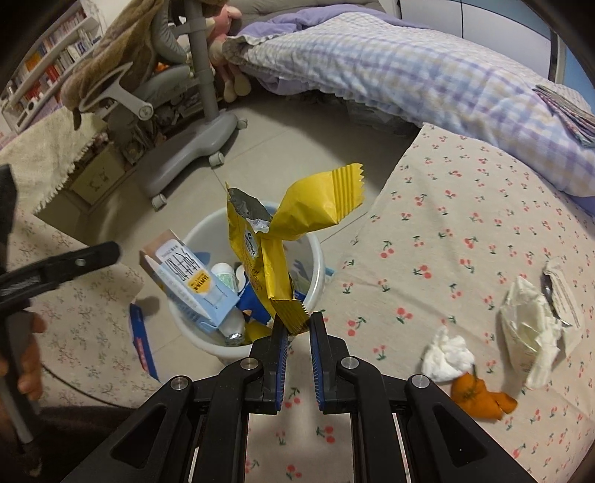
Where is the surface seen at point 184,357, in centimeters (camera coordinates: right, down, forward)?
(-30.4, 25.2, 51.3)

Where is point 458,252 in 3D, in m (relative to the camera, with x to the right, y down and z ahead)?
(0.149, -0.008, 0.177)

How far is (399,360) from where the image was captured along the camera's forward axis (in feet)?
0.495

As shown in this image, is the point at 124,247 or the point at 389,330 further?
the point at 124,247

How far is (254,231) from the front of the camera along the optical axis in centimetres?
11.0

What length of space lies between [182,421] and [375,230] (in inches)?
8.53

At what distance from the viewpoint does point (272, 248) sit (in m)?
0.105

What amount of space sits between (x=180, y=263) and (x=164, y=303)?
49.2 cm

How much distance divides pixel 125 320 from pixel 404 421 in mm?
696

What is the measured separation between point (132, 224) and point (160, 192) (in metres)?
0.219

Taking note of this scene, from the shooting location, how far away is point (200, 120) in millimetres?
976

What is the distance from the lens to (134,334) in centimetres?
50.8

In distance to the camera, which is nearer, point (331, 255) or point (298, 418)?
point (298, 418)

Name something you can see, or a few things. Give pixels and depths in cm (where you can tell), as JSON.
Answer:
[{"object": "yellow wrapper", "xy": [286, 238]}, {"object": "bin", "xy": [318, 260], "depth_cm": 22.3}]

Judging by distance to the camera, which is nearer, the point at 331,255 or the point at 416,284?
the point at 416,284

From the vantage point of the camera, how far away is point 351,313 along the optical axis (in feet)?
0.605

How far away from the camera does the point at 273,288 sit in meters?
0.103

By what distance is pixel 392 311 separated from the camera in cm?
17.3
